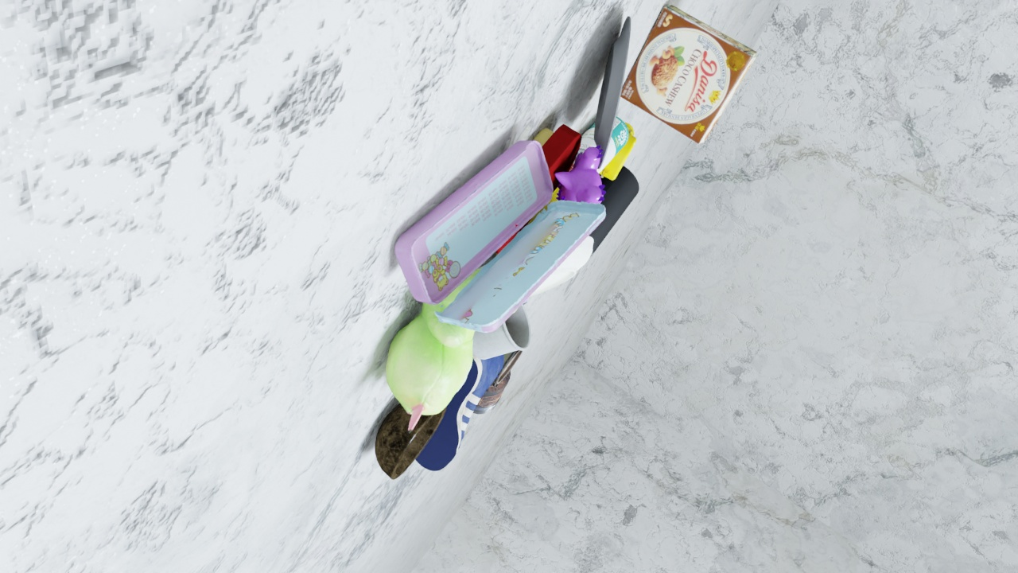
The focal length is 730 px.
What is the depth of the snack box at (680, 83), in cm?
106.2
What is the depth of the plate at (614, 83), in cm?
87.5
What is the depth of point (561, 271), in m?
0.902
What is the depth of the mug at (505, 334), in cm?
101.2
